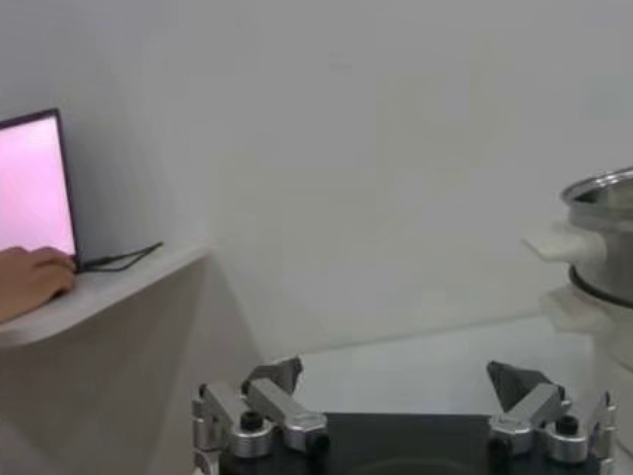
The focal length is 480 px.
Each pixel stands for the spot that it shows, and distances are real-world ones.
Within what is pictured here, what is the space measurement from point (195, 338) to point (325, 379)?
26.8 centimetres

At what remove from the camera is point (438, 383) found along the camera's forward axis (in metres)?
0.58

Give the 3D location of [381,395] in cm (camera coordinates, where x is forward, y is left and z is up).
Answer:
(59.2, -8.3, -19.9)

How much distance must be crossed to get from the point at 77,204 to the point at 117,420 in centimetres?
39.2

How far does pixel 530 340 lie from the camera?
0.62 meters

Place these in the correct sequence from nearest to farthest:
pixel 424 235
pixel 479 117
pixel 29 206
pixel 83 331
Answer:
pixel 479 117 → pixel 424 235 → pixel 29 206 → pixel 83 331

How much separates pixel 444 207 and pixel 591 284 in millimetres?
350

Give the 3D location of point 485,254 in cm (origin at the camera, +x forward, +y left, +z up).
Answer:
(68.9, -25.2, -2.5)

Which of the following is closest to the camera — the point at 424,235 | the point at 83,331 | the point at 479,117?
the point at 479,117

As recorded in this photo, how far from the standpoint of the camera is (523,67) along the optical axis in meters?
0.63

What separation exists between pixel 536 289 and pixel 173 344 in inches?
23.66

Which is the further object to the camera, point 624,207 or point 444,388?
point 444,388

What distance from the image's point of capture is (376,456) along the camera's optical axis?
0.14 meters

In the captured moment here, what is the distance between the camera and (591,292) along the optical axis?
34.7 centimetres

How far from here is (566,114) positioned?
2.049ft

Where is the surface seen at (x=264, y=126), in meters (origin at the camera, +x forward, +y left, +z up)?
(0.731, 0.075, 0.165)

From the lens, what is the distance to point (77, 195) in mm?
830

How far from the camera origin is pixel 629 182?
0.44m

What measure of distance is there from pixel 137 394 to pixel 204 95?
529mm

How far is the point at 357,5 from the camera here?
2.181ft

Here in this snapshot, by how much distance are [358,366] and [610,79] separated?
52.6 cm
